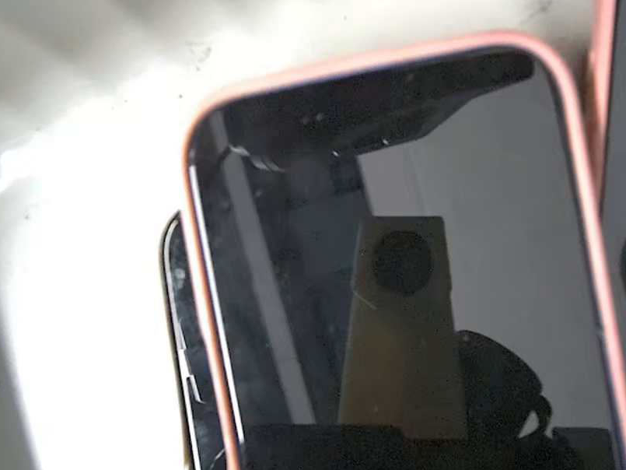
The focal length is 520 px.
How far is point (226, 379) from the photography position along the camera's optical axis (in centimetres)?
10.8

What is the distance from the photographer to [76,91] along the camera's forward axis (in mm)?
135

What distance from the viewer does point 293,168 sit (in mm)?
107

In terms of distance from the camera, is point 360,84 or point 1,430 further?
point 1,430

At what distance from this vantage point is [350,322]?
0.340 feet

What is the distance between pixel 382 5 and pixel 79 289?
93 mm

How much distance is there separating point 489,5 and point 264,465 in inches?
4.00

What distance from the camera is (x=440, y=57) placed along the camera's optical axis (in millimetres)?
93

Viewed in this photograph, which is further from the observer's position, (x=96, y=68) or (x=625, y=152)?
(x=96, y=68)

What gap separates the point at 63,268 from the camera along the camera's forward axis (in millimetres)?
137

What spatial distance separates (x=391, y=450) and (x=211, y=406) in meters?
0.039

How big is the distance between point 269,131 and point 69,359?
0.074 metres

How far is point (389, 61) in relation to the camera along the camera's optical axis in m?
0.094

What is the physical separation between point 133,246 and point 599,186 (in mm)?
104

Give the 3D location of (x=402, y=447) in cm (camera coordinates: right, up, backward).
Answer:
(1.8, -3.9, -9.9)

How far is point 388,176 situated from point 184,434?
0.222 ft

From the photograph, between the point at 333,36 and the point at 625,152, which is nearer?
the point at 625,152

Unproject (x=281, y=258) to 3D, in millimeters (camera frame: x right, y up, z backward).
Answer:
(-5, -5, -107)

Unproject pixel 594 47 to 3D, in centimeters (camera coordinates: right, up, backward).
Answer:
(5.5, 3.4, -9.7)

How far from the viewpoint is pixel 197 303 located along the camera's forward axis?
0.113m

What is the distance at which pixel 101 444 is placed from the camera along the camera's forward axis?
134 millimetres
